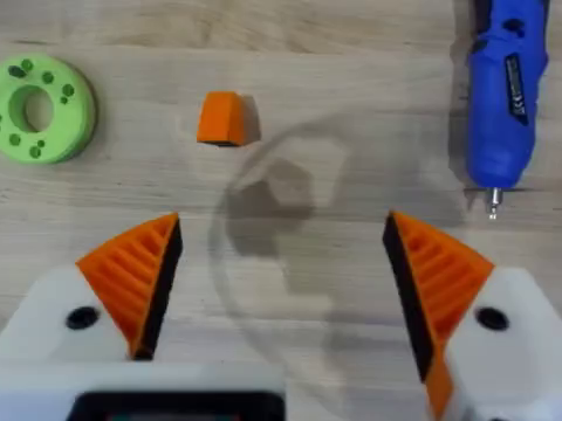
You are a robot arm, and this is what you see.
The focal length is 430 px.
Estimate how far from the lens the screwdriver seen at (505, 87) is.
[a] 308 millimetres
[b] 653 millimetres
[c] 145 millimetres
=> a
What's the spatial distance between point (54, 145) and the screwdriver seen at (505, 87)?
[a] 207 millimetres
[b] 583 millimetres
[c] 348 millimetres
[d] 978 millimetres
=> c
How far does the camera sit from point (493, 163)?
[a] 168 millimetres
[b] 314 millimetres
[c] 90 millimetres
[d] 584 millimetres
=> b
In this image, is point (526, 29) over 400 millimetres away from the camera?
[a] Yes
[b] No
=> b
